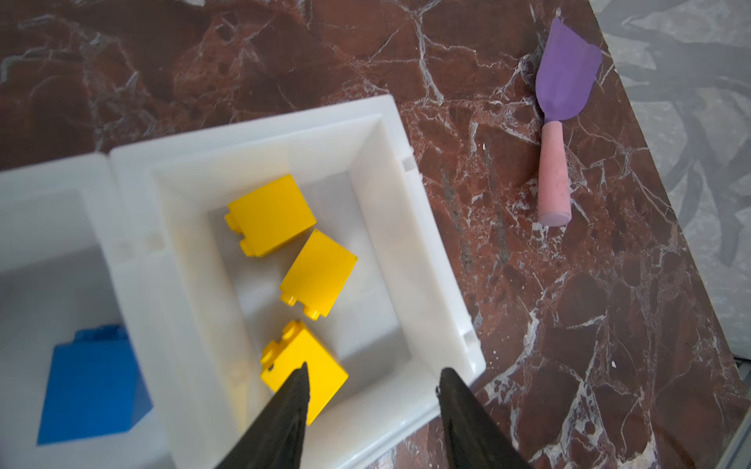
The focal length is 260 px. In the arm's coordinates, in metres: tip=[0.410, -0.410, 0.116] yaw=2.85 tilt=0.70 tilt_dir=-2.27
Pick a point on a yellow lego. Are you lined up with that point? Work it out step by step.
Yellow lego: at (270, 215)
Where the gripper would land if it went straight down: (328, 335)
Error right in the picture ≈ -0.041 m
Error up in the picture ≈ 0.069 m
Picture right, in the arm's axes = (cos(yaw), sin(yaw)) = (cos(2.85), sin(2.85)) = (-0.958, 0.287)
Picture up, in the arm's axes = (-sin(yaw), cos(yaw)) = (-0.287, -0.958)
Move = error right × picture right + error up × picture up = -0.041 × (-0.958, 0.287) + 0.069 × (-0.287, -0.958) = (0.019, -0.078) m
Target = tip + move = (0.410, -0.410) + (0.019, -0.078) = (0.429, -0.488) m
Distance to move = √(0.019² + (-0.078)²) = 0.080 m
Lined up (within 0.02 m)? 0.080 ≥ 0.02, so no
